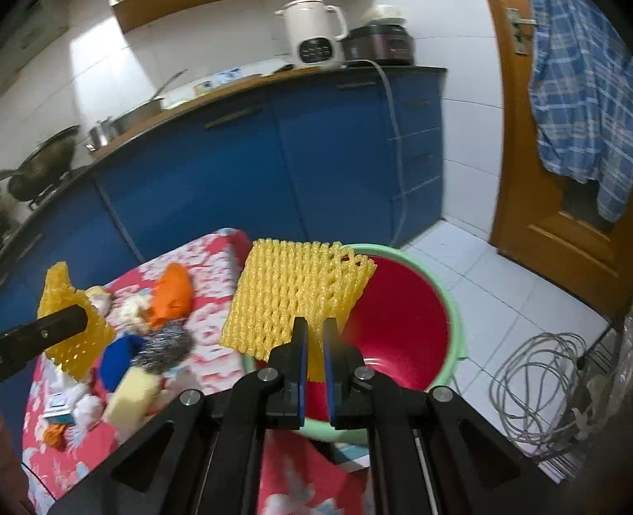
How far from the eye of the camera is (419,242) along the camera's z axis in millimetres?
1134

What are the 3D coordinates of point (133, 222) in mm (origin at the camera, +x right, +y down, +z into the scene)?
(-443, -86, 491)

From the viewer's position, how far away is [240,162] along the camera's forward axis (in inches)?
22.75

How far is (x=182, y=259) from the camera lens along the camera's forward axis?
415 mm

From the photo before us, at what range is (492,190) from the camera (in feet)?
2.909

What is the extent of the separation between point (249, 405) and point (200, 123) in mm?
599

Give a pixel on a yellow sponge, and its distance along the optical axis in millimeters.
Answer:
(130,393), 189 millimeters

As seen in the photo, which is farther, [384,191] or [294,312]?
[384,191]

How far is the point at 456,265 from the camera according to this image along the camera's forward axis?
3.193ft

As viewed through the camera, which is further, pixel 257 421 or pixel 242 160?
pixel 242 160

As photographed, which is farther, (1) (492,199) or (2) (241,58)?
(1) (492,199)

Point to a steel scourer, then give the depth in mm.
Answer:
(165,346), 224 mm

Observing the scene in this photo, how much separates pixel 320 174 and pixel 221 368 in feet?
2.020

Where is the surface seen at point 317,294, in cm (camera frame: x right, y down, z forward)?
(0.0, 2.0, 13.5)

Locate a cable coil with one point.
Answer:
(538,382)

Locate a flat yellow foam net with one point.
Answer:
(292,300)

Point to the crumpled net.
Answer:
(85, 344)

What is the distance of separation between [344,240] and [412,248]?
1.347ft

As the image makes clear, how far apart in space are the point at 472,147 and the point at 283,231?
874 mm

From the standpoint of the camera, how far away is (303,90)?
56.4cm

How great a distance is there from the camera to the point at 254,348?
0.131 metres

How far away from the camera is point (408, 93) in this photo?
73.6cm
